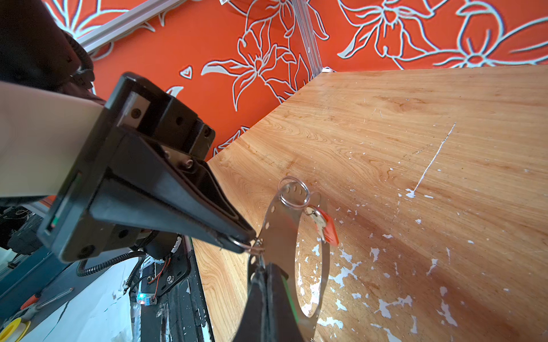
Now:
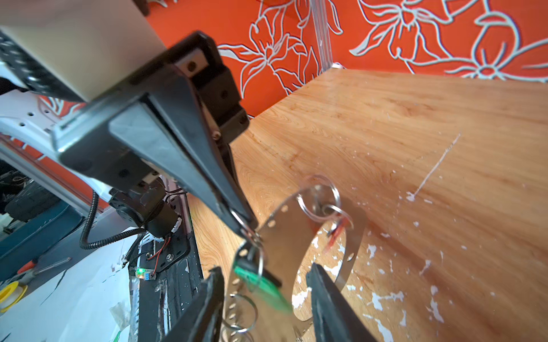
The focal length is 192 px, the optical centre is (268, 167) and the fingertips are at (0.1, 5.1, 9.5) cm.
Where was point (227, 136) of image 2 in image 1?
[200, 154]
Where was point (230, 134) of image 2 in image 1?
[202, 152]
